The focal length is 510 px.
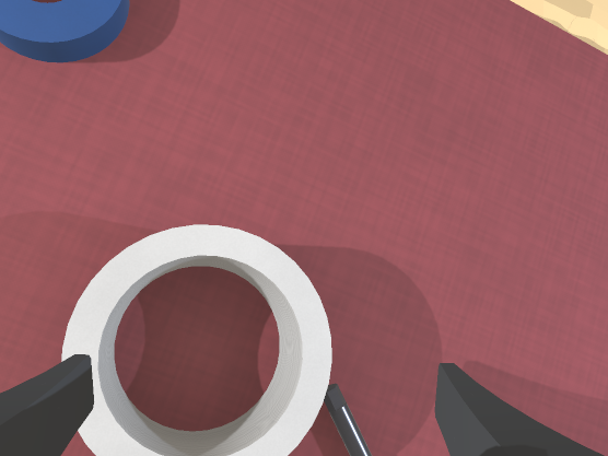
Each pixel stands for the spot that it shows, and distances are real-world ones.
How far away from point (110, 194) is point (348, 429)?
156 millimetres

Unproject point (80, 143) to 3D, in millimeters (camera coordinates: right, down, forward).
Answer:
(-105, -39, 240)

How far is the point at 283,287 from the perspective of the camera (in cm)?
20.4

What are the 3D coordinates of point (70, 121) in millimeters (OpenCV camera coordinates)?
(-109, -50, 241)

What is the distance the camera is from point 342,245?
263mm

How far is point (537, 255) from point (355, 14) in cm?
17.0

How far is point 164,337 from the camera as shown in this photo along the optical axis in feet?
0.772

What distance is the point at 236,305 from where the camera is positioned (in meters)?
0.245

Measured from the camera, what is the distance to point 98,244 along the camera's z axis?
235 millimetres

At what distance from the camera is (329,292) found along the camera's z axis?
0.257 metres

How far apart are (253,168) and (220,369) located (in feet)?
0.325

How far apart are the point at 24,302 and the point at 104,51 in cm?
12.3

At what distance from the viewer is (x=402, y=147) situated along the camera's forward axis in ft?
0.919

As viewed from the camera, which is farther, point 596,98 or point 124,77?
point 596,98

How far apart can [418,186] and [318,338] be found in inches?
4.54

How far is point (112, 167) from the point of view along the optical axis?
0.242 metres

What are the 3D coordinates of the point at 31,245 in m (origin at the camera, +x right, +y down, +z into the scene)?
(-0.122, 0.008, 0.228)

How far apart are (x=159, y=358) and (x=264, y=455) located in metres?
0.071

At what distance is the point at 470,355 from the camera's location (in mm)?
270
